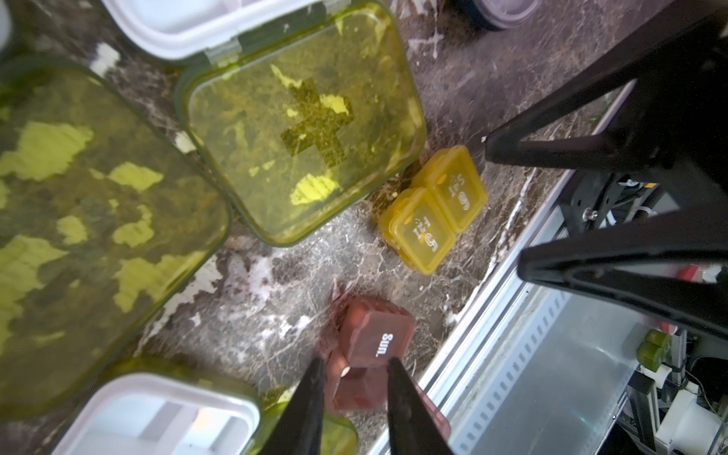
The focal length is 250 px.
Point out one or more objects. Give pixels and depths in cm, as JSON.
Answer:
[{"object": "pale pill", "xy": [344, 370], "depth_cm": 13.4}, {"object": "brown pillbox", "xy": [380, 338], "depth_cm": 13.5}]

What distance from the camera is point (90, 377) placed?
0.098 m

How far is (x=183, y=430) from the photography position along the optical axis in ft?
0.337

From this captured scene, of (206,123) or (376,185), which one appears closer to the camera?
(206,123)

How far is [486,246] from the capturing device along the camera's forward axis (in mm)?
198

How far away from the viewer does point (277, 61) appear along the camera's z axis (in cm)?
10.5

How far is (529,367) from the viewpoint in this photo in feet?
0.895

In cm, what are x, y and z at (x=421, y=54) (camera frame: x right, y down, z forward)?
(3.6, -8.6, 13.6)

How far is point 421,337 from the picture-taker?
187 millimetres

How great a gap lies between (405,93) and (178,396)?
165mm

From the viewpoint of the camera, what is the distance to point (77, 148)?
0.084m

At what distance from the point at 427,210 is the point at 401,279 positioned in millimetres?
54

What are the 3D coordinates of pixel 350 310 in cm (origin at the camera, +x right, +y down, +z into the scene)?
(-0.3, 4.3, 14.0)

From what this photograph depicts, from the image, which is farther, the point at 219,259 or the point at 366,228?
the point at 366,228

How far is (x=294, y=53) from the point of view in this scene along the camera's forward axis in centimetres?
10.7

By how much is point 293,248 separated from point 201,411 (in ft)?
0.243

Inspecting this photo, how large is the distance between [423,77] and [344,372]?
155 millimetres

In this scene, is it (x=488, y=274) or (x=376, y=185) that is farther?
(x=488, y=274)
